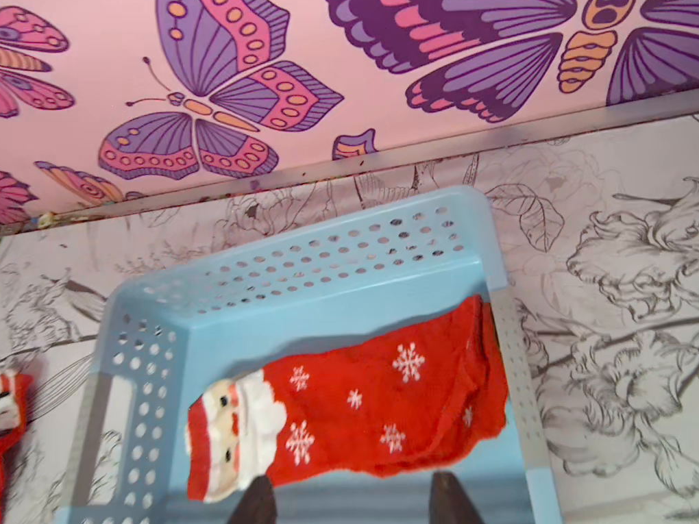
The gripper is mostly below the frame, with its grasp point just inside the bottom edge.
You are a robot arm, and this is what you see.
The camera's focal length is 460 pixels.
The approach depth from the fingertips to the blue basket at 324,286 is about 25 centimetres.
The side of the gripper that the blue basket at 324,286 is on is the left.
